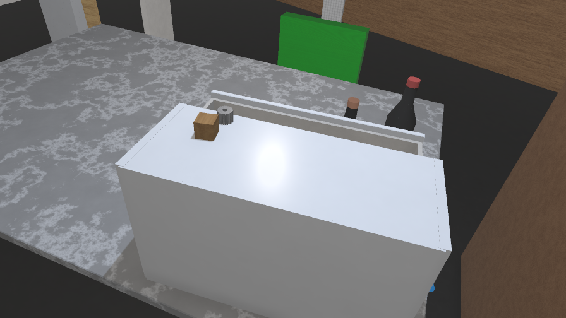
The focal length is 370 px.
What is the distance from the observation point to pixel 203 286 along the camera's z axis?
0.715 metres

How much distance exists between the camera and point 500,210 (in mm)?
1512

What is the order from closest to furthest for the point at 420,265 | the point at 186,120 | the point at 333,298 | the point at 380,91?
1. the point at 420,265
2. the point at 333,298
3. the point at 186,120
4. the point at 380,91

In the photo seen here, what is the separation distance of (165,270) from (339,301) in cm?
33.9

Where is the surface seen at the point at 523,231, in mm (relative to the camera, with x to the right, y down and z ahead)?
(806, 244, 1239)

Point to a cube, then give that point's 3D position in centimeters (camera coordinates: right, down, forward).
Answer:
(206, 126), at (-13.0, -5.5, 62.8)

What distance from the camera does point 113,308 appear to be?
1.517 m

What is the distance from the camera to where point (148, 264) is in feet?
2.371

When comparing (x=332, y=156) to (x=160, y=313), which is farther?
(x=160, y=313)

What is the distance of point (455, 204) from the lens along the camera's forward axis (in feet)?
7.082

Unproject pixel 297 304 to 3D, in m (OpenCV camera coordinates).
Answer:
(0.026, 0.260, 0.660)

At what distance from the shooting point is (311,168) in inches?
23.91

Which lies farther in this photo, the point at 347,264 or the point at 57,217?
the point at 57,217

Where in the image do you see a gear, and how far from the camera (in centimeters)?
[225, 115], 67.5 centimeters

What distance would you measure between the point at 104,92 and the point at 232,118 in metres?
0.866

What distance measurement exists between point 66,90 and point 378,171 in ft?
3.968

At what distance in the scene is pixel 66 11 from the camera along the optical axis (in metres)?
2.406

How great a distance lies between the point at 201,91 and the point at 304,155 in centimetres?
87.7

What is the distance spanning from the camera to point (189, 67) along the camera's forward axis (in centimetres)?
155.3
